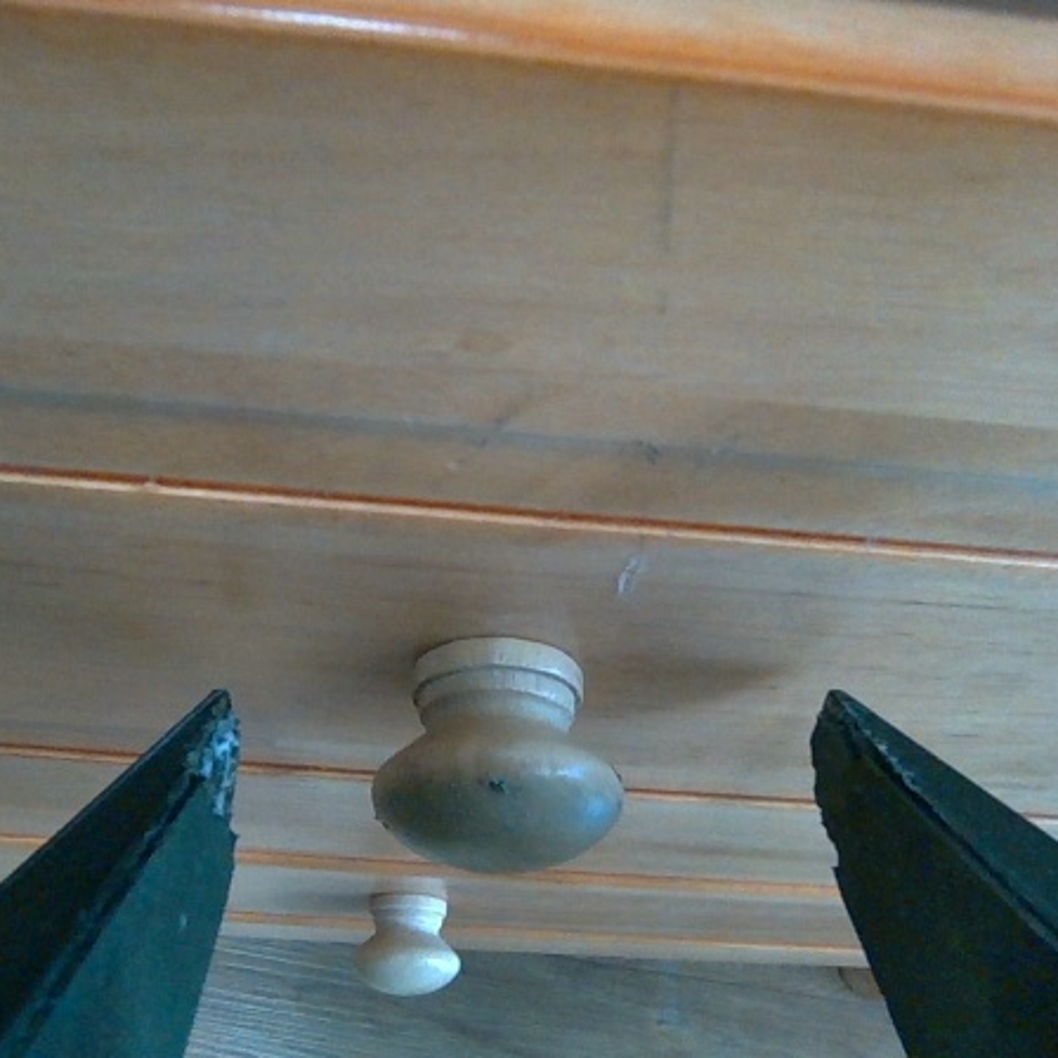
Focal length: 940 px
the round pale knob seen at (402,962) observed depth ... 21.2cm.
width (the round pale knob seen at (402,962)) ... 2.0cm.
